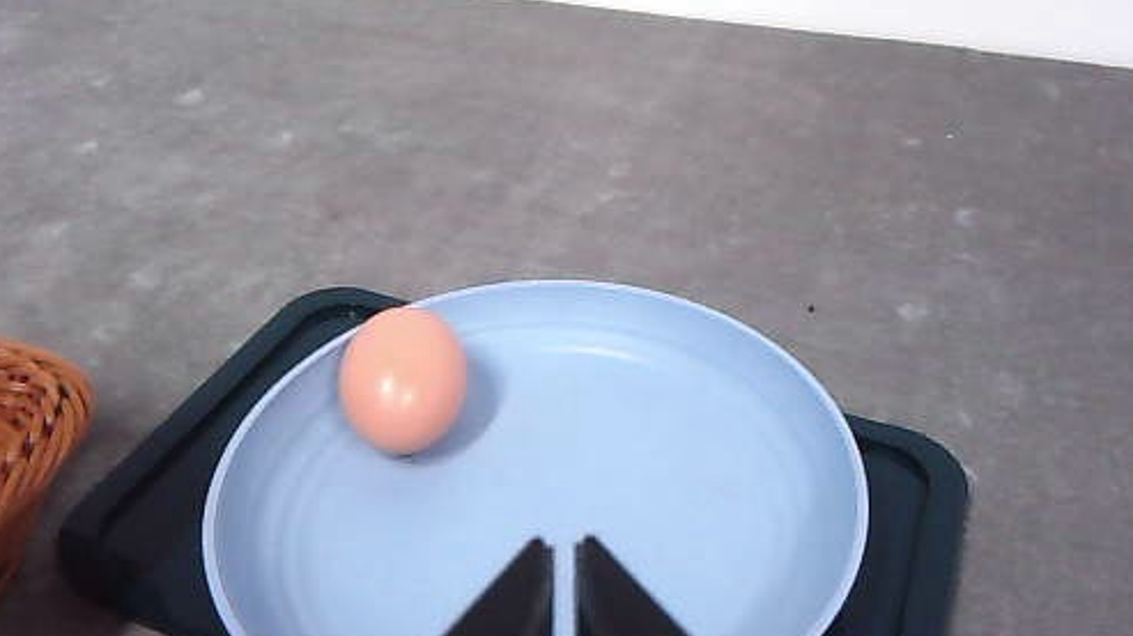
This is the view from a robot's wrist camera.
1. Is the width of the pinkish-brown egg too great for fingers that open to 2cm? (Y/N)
Y
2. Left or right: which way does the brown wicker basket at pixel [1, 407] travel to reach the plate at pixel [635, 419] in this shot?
Right
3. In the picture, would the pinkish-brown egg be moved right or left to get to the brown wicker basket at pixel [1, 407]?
Left
